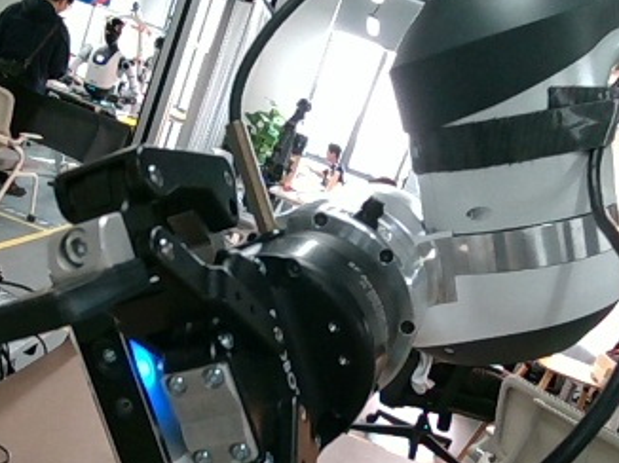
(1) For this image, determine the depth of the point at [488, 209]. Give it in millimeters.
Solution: Roughly 350 millimeters.
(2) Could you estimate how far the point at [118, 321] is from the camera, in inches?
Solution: Roughly 8.8 inches.
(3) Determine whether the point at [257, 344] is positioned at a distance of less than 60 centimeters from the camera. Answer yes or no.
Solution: Yes.
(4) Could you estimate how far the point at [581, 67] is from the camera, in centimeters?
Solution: Roughly 34.0 centimeters.
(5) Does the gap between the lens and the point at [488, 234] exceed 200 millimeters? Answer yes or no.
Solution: Yes.
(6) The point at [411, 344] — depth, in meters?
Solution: Roughly 0.339 meters.
